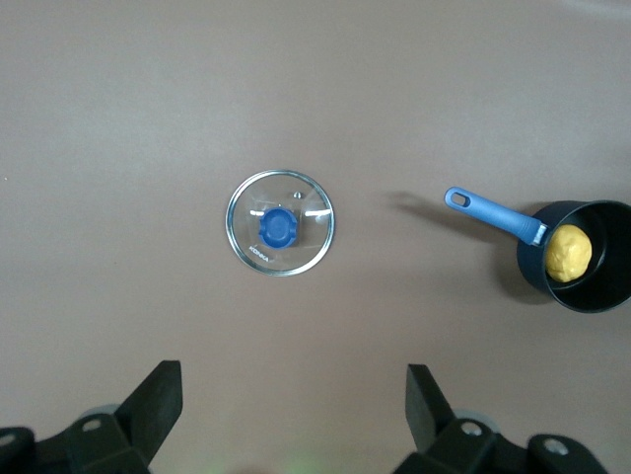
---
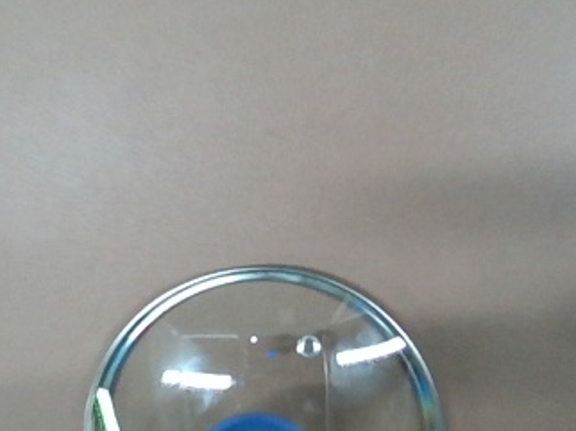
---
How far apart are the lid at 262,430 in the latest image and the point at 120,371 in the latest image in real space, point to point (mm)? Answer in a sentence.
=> I get 88 millimetres.
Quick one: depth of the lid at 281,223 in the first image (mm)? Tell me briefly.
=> Estimated at 563 millimetres.
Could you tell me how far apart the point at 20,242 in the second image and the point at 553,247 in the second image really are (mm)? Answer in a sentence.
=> I'd say 255 millimetres.
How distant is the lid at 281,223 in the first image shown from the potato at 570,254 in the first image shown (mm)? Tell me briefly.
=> About 441 millimetres.
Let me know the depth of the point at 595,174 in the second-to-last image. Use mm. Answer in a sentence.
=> It's 621 millimetres away.
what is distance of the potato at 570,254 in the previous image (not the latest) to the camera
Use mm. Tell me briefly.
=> Maybe 577 millimetres.
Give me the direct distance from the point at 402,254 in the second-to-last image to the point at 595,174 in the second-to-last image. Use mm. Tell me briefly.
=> About 340 millimetres.
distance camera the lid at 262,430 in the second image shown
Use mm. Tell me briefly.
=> 282 millimetres or so.
